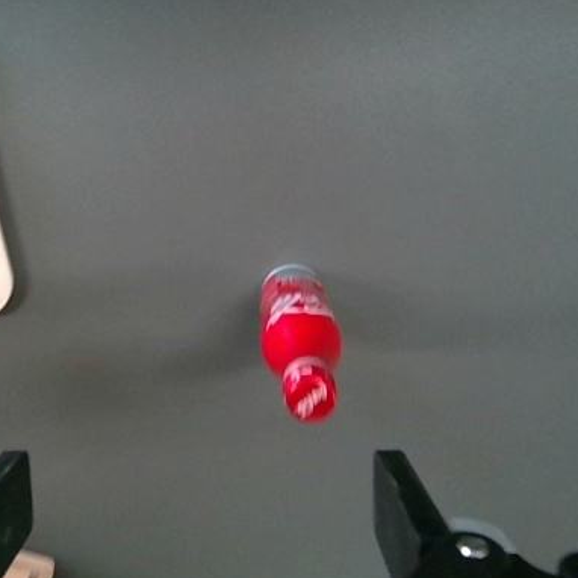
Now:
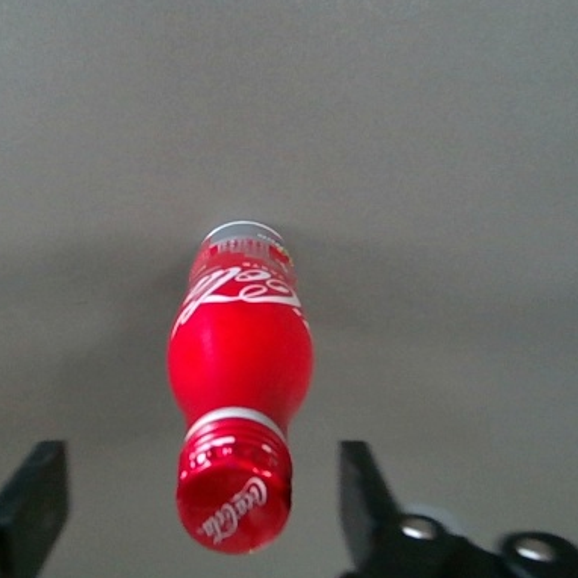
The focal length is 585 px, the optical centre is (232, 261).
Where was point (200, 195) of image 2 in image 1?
[269, 249]
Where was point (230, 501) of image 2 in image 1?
[310, 396]
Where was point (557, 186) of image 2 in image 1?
[493, 255]
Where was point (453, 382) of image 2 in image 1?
[424, 377]
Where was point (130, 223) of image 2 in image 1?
[223, 263]
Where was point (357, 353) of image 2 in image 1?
[363, 355]
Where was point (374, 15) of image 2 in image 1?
[383, 147]
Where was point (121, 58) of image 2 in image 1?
[227, 163]
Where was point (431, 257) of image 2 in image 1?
[413, 295]
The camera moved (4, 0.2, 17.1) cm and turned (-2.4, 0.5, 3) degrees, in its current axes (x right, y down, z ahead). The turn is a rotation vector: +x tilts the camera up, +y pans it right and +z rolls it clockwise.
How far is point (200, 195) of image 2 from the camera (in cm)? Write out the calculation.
Same point in image 1: (269, 249)
Lens distortion: small
With the camera's turn undone = (269, 249) rotated by (2.4, -0.5, -3) degrees = (263, 223)
Disparity in x = 263 - 200 = 63 px
Pixels from centre = 263 - 232 = 31 px
Depth = (focal length * move right - pixels from centre * move ahead) / disparity = (585 * 4 - 31 * 17.1) / 63 = (2340 - 530.1) / 63 = 1809.9 / 63 = 28.7 cm
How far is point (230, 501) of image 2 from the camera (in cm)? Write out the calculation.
Same point in image 1: (310, 396)
Lens distortion: small
With the camera's turn undone = (310, 396) rotated by (2.4, -0.5, -3) degrees = (310, 366)
Disparity in y = 366 - 501 = -135 px
Pixels from centre = 366 - 261 = 105 px
Depth = (focal length * move down - pixels from centre * move ahead) / disparity = (585 * 0.2 - 105 * 17.1) / (-135) = (117 - 1795.5) / (-135) = -1678.5 / (-135) = 12.4 cm
